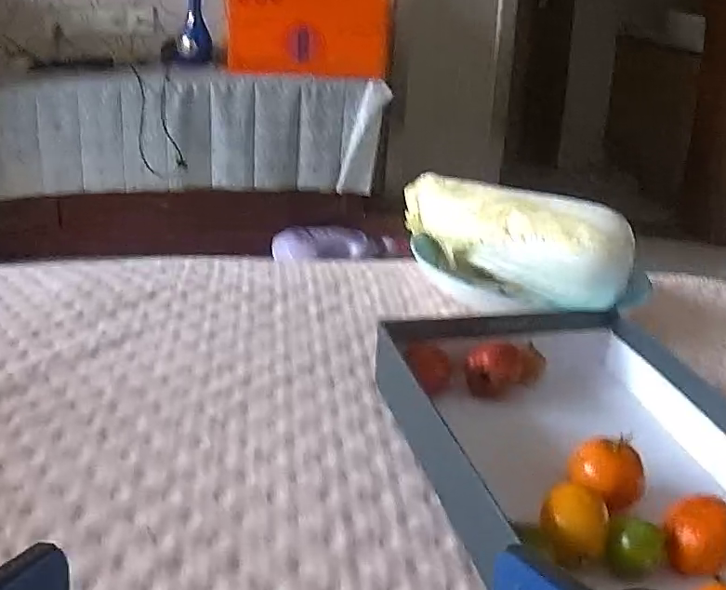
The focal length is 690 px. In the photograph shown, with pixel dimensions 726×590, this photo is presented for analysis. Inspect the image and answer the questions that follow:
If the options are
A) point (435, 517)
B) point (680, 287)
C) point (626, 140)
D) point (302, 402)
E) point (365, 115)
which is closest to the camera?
point (435, 517)

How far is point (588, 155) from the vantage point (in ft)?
11.72

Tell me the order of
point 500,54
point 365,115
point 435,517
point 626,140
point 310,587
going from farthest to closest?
point 626,140 → point 500,54 → point 365,115 → point 435,517 → point 310,587

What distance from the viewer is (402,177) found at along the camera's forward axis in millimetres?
2255

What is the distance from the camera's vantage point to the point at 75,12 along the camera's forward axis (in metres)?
1.92

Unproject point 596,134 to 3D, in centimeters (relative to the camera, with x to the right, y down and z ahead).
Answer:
(126.1, -88.4, 353.9)

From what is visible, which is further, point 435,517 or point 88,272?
point 88,272

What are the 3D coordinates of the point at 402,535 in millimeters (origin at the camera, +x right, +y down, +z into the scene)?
(19, 107, 298)

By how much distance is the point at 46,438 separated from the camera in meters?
0.34

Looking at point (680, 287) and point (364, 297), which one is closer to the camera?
point (364, 297)

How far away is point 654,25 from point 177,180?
8.747 feet

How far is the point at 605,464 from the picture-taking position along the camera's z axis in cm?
30.7

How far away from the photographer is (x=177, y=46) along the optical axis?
1917 mm

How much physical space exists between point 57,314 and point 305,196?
140.1 cm

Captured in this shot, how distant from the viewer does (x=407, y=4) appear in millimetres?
2035

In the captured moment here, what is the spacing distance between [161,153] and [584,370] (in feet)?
4.91

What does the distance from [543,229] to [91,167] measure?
1.50 m

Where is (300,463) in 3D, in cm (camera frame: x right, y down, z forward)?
(-3.1, 8.4, 34.0)

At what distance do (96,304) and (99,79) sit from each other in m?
1.35

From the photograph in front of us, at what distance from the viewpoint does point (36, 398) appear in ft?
1.22

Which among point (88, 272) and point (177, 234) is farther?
point (177, 234)

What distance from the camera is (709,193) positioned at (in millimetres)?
2567

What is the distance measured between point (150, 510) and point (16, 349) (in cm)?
19.5
